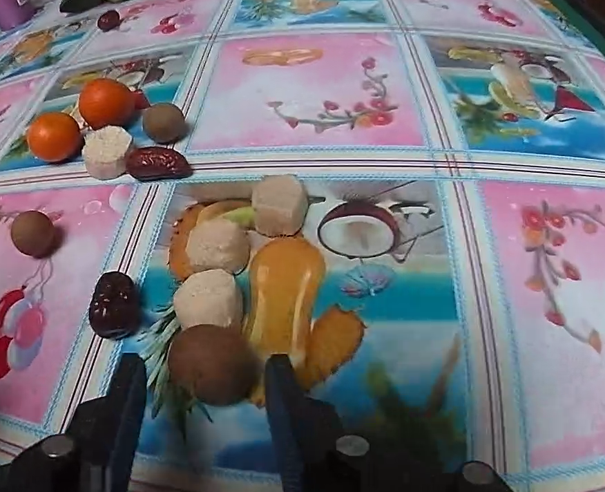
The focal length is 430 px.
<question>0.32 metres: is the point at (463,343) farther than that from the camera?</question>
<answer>no</answer>
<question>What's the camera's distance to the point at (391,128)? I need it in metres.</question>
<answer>0.211</answer>
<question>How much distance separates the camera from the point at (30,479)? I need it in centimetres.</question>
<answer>5.5</answer>
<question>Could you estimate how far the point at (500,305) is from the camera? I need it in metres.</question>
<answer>0.147</answer>
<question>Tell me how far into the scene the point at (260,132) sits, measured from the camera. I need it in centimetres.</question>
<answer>21.7</answer>
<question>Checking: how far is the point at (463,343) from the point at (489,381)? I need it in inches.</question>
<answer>0.7</answer>
